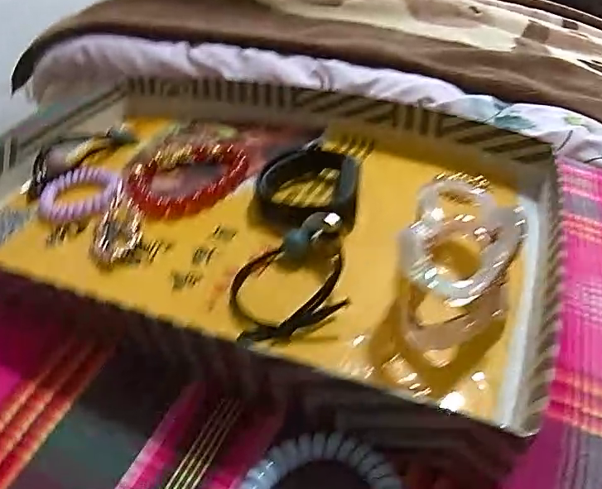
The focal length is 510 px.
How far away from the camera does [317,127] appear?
35.7cm

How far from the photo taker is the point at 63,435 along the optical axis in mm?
159

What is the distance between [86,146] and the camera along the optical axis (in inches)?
13.47

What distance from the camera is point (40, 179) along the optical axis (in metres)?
0.30

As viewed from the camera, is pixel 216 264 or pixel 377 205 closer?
pixel 216 264

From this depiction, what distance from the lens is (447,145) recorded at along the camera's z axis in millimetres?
322

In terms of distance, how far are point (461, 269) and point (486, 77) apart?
53.4 centimetres

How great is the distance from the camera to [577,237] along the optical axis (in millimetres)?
271

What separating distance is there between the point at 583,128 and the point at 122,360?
0.58 metres

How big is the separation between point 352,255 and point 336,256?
2.6cm

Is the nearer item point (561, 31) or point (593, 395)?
point (593, 395)

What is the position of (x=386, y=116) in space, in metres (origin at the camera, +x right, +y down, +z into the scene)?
(0.057, -0.088, 0.333)

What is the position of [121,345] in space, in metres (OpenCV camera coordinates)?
(-0.070, 0.038, 0.187)

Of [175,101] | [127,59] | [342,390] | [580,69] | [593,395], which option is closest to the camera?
[342,390]

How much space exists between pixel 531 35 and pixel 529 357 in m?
1.10

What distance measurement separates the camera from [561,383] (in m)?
0.18

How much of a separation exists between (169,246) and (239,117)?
0.17 m

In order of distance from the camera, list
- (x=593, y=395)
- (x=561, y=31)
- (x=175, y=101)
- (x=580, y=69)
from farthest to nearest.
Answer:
(x=561, y=31), (x=580, y=69), (x=175, y=101), (x=593, y=395)

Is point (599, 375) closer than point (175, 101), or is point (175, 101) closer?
point (599, 375)

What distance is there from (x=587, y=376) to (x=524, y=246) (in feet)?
0.28

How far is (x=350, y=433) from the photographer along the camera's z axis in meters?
0.15

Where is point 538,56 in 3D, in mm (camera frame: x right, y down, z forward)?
(428, -364, 815)

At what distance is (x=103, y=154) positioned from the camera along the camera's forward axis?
33.4 cm
